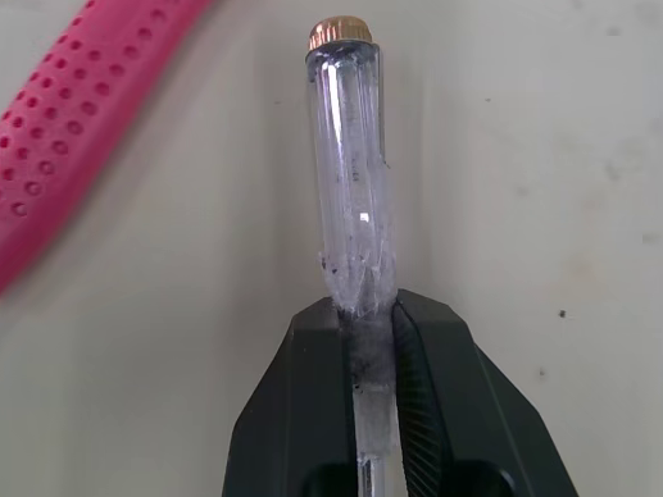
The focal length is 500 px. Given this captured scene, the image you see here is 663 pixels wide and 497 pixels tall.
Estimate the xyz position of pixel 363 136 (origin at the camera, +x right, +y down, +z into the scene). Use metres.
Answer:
(0.006, -0.020, 0.091)

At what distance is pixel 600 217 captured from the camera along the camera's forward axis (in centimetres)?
10.8

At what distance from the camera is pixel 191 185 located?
10.4cm

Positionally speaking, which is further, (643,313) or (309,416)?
(643,313)

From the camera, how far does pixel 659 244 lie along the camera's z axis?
0.11 meters

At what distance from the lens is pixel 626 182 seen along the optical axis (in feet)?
0.36

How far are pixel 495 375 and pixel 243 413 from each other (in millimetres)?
35

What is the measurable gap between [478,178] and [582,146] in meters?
0.02

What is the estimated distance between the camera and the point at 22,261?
0.317 ft

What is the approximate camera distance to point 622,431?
10.2 centimetres

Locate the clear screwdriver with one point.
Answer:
(352, 185)

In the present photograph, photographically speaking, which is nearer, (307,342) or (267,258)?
(307,342)

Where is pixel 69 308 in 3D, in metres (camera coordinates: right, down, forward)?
(-0.053, 0.012, 0.099)

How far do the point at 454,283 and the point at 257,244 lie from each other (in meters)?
0.04

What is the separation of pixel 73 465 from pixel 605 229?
119mm

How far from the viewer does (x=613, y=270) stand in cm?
10.6

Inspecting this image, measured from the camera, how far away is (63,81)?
97 mm
